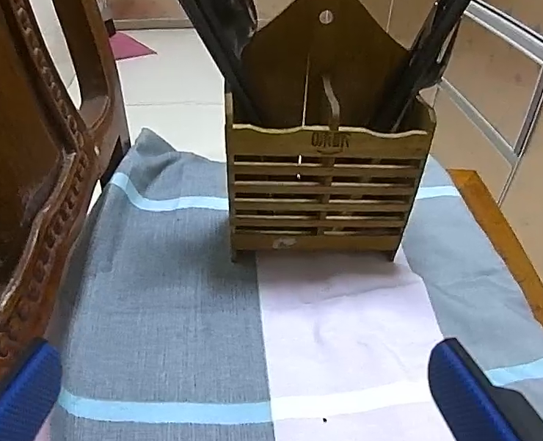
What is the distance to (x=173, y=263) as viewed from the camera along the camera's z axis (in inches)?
14.07

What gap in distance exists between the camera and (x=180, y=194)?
0.424m

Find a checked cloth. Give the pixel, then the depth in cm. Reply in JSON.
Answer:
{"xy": [170, 334], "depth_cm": 30.6}

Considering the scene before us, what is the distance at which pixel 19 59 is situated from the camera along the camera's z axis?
0.228m

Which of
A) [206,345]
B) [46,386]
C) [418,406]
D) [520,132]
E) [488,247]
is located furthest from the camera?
[520,132]

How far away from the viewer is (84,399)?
0.849ft

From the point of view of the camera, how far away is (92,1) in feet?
1.091

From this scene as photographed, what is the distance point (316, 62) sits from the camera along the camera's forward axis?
314 millimetres

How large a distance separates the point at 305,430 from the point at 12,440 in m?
0.215

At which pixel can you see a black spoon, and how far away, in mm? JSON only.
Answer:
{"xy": [232, 4], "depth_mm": 271}

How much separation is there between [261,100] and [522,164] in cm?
70.9

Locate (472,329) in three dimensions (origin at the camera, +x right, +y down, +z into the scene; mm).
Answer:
(152, 82, 309)

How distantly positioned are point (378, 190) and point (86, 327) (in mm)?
234

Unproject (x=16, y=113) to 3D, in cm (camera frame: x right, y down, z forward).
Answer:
(-14.6, -6.2, 22.4)

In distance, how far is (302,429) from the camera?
25.6cm

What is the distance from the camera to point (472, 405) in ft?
0.263

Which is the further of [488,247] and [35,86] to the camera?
[488,247]

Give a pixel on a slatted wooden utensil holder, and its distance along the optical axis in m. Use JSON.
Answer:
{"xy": [328, 195], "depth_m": 0.321}

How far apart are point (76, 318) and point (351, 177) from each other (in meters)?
0.224

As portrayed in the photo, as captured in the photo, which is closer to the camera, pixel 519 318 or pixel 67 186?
pixel 67 186
